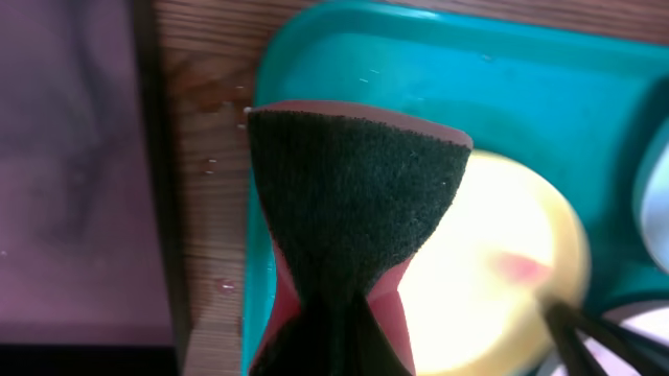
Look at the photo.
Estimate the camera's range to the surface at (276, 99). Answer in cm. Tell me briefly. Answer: The depth is 19.1 cm.
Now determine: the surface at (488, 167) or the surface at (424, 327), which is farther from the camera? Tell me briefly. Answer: The surface at (424, 327) sits farther back.
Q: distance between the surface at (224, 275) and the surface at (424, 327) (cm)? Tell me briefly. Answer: Straight line: 15.2 cm.
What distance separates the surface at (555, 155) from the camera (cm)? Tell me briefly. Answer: Around 21.4 cm.
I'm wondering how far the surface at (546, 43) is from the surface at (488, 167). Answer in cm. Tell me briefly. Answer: Looks like 7.3 cm.
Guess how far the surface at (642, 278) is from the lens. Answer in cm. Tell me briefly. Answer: About 25.2 cm.
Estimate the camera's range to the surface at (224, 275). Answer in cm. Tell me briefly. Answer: It's 24.4 cm away.
